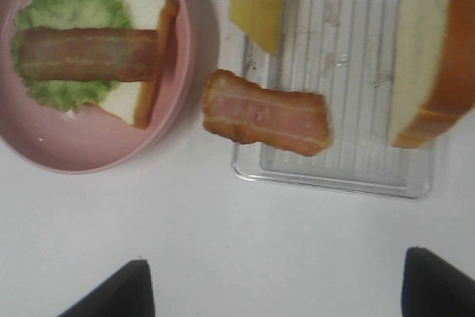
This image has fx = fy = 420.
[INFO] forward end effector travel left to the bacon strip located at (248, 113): 0.18 m
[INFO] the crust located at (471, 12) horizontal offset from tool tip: right: 0.09 m
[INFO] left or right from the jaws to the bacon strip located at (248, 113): left
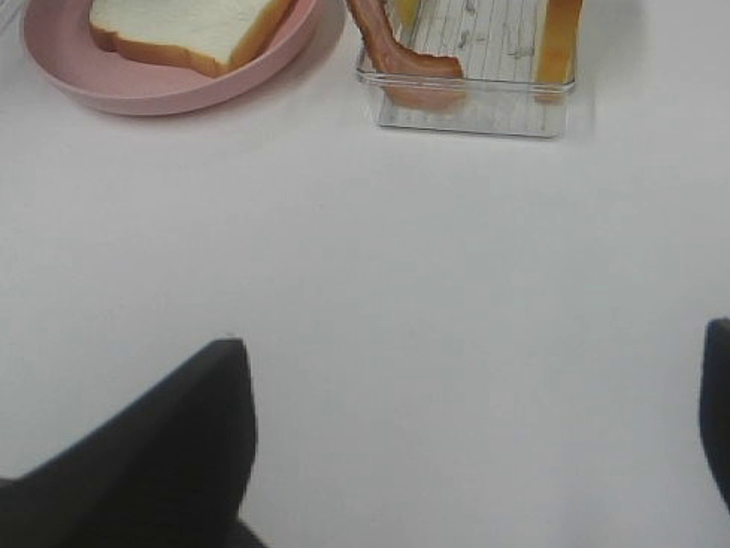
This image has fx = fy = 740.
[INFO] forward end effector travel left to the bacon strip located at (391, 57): 0.36 m
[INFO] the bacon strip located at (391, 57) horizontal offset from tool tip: left: 0.04 m
